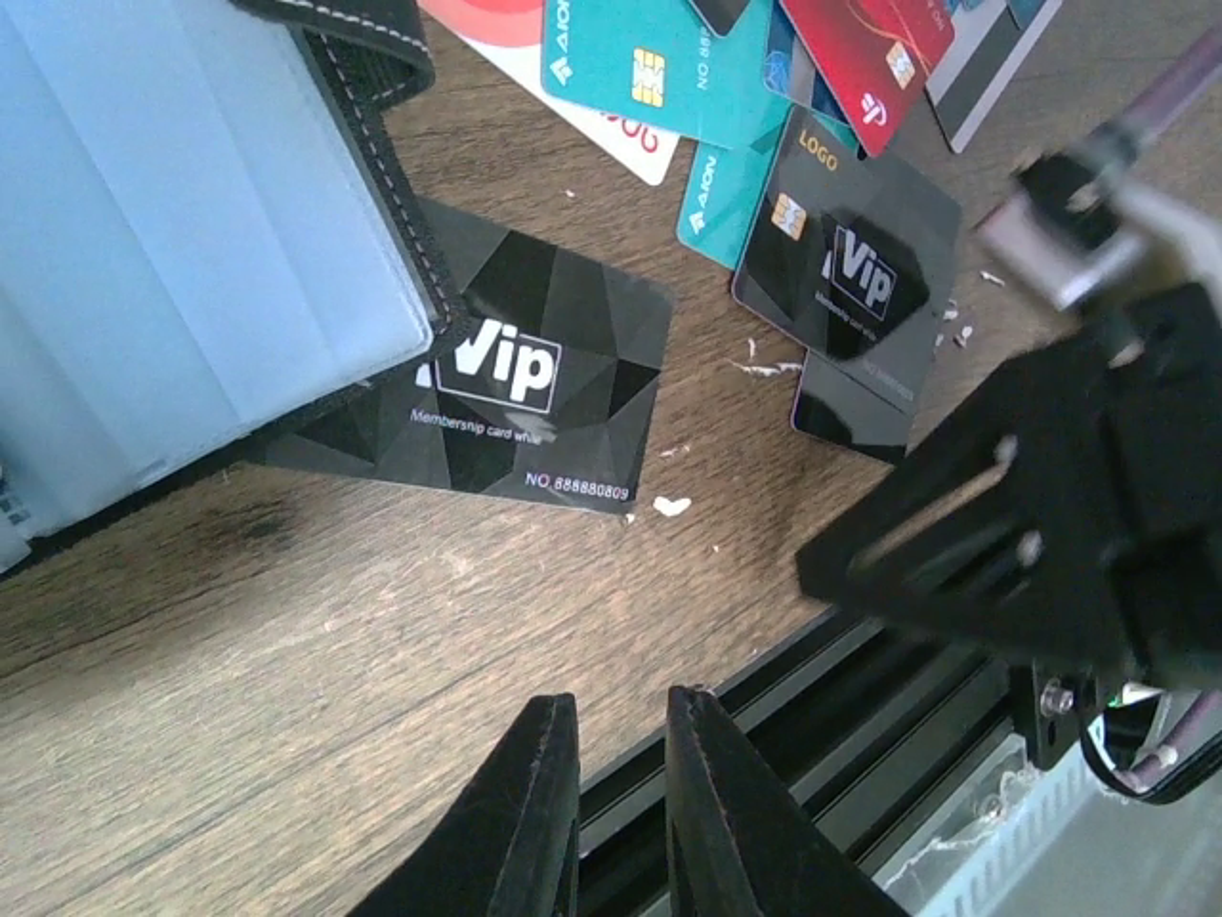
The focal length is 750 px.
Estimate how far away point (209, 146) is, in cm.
10.7
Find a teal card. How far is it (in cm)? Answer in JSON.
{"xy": [642, 62], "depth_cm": 16.2}
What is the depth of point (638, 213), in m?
0.167
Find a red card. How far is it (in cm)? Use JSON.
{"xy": [875, 48], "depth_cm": 20.1}
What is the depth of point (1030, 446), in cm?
15.4
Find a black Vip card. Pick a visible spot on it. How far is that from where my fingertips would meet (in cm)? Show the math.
Where the fingertips would meet: pixel (623, 737), depth: about 9.5 cm
Black Vip card: pixel (537, 411), depth: about 15.9 cm
Forward = object depth - fingertip depth = 15.9 - 9.5 = 6.4 cm
Right of the fingertips: about -1.8 cm
Down from the fingertips: about -4.6 cm
Distance = sqrt(forward^2 + right^2 + down^2) = sqrt(6.4^2 + (-1.8)^2 + (-4.6)^2) = 8.1 cm
